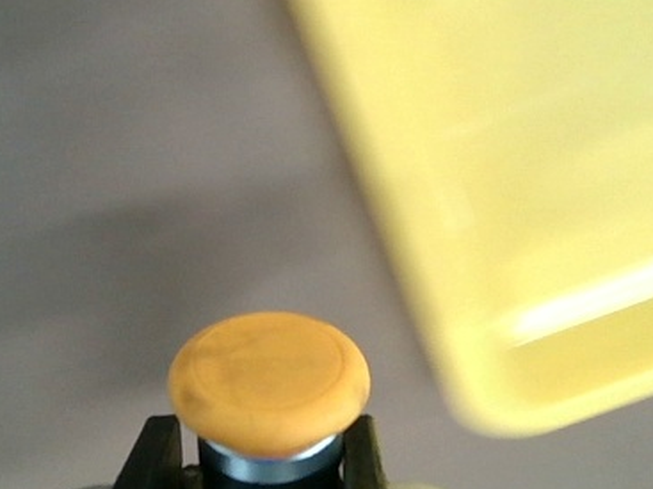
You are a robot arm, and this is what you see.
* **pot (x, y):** pot not visible
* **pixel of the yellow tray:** (570, 127)
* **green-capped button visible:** false
